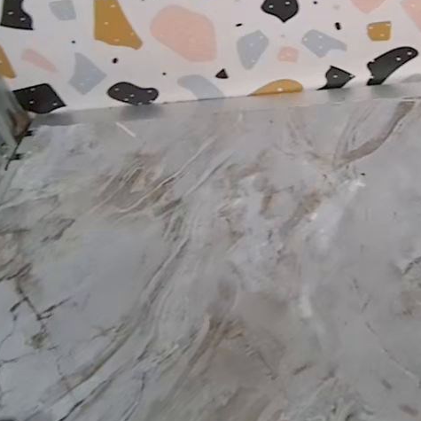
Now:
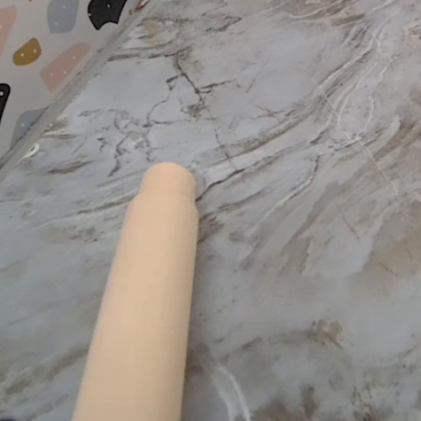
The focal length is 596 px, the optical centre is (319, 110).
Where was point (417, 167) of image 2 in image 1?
[222, 368]
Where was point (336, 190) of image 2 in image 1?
[158, 407]
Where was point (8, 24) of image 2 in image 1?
out of view
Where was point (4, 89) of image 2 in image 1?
out of view
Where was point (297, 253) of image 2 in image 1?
out of view
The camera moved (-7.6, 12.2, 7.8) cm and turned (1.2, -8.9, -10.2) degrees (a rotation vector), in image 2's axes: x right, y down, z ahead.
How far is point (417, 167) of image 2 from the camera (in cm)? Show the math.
Match in image 1: (222, 368)
Lens distortion: small, but non-square pixels can throw off triangulation
Estimated depth ~ 29.1 cm
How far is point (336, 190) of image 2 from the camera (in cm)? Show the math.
Match in image 1: (158, 407)
Lens distortion: small, but non-square pixels can throw off triangulation
Estimated depth ~ 28.5 cm
